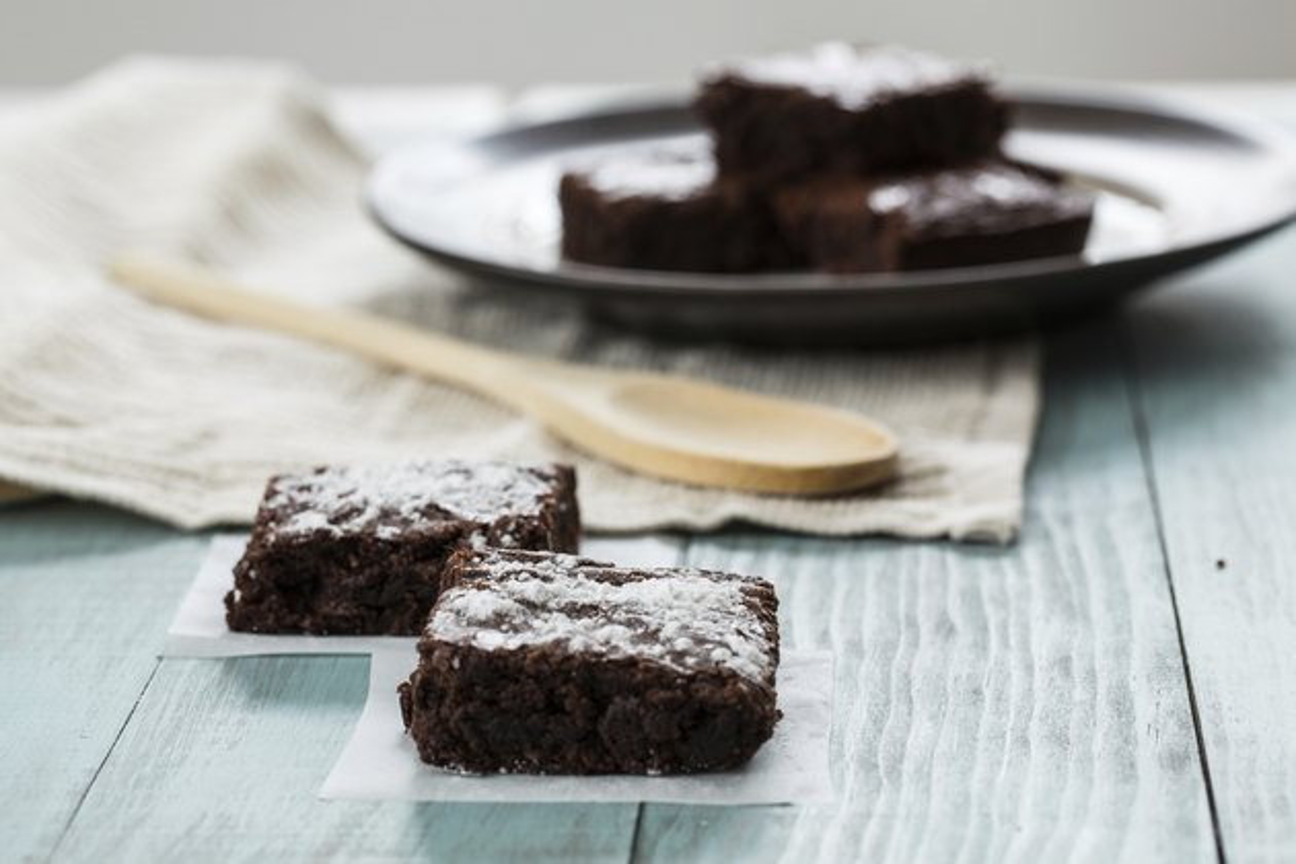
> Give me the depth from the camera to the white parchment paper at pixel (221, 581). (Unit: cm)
69.8 cm or so.
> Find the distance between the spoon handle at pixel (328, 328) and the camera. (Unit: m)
I'd estimate 0.859 m.
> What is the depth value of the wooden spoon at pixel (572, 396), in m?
Estimated at 0.788 m.
